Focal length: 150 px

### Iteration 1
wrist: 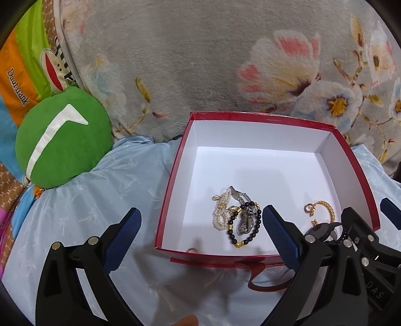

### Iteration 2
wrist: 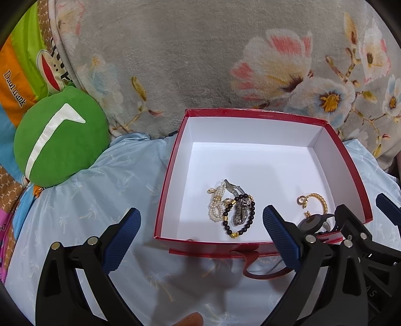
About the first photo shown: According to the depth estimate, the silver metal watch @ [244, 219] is 8.6 inches from the camera.
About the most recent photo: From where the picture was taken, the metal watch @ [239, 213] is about 9.1 inches away.
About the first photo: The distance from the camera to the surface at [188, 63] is 10.3 inches.
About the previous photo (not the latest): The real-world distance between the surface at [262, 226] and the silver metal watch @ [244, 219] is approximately 1.4 inches.
